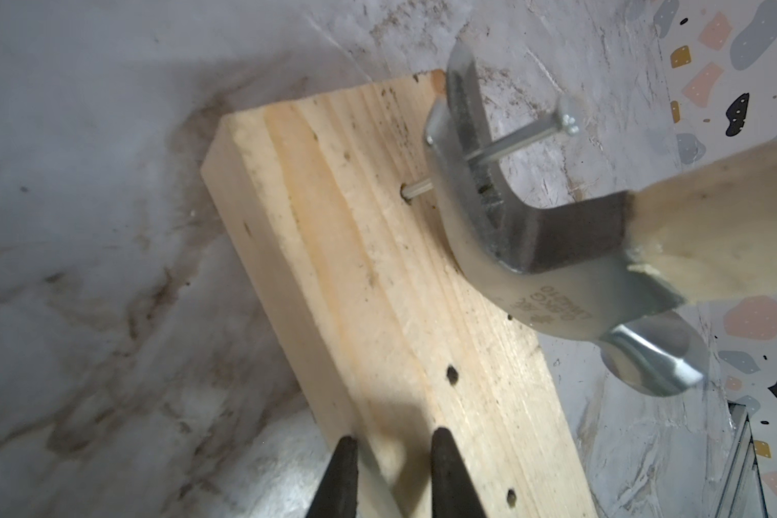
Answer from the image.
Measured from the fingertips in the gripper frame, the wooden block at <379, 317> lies 0.1 centimetres to the left, 3.5 centimetres up and 1.1 centimetres forward.
